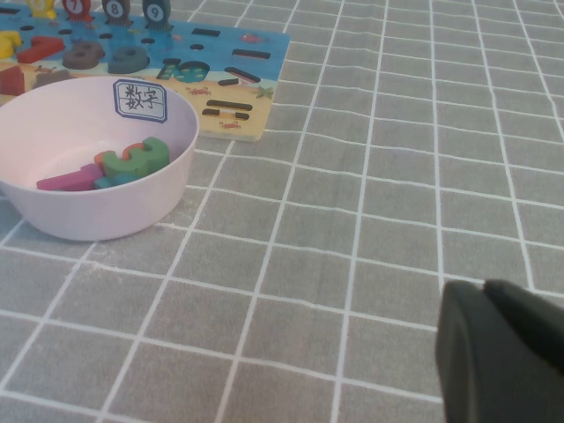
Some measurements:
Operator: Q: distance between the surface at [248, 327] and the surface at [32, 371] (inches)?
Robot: About 4.0 inches
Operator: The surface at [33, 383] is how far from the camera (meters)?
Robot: About 0.245 meters
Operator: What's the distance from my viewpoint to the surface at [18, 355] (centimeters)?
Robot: About 25.6 centimeters
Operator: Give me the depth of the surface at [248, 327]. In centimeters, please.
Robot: About 27.0 centimeters
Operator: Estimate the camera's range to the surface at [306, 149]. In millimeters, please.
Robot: About 396 millimeters
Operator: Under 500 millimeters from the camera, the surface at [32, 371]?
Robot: Yes
